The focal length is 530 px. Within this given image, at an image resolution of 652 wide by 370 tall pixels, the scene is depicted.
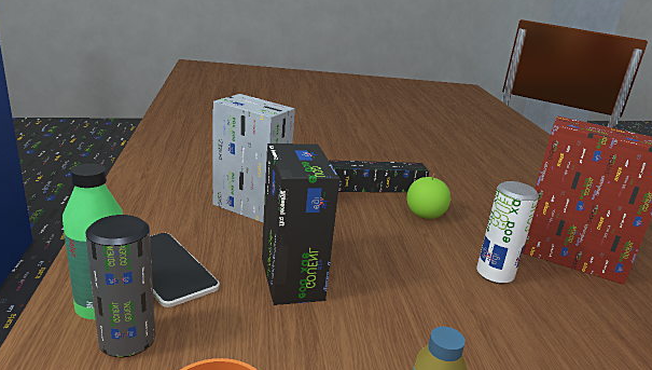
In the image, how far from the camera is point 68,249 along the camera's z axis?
543 mm

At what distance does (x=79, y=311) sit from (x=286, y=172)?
0.263 m

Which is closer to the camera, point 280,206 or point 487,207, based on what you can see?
point 280,206

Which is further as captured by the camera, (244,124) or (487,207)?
(487,207)

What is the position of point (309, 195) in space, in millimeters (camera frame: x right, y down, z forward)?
(-17, 12, 566)

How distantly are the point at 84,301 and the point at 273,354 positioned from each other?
0.670 ft

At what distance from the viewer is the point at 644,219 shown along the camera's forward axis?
68.5cm

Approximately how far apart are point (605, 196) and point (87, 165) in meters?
0.641

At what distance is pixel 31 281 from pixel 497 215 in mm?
1466

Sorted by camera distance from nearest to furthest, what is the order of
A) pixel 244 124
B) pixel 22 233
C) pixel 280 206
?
pixel 280 206, pixel 244 124, pixel 22 233

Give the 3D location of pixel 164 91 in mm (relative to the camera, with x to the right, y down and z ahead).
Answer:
(-411, -239, 1379)

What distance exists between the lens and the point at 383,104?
1494 mm

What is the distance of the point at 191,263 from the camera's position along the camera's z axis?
0.666 meters

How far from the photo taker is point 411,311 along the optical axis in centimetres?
62.8

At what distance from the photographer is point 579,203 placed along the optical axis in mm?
719

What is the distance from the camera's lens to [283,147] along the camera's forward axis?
2.075 ft

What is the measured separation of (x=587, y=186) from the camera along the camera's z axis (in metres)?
0.706
